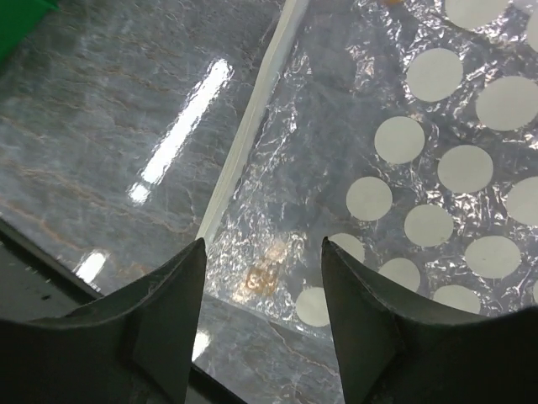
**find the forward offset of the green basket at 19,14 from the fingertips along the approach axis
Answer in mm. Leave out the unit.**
136

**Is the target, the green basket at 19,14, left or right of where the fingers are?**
left

